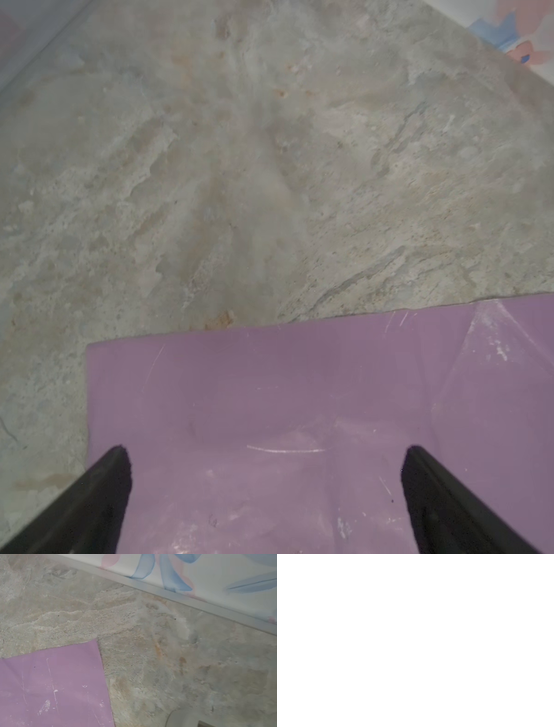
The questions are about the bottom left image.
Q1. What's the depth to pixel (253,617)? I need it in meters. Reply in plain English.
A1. That's 0.395 m.

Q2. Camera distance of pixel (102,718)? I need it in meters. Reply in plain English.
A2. Somewhere near 0.251 m.

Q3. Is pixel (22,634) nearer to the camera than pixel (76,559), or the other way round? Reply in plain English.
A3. That's pixel (22,634).

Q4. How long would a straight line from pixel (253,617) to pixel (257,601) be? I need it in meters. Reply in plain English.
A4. approx 0.028 m

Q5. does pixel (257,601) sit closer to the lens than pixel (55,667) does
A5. No

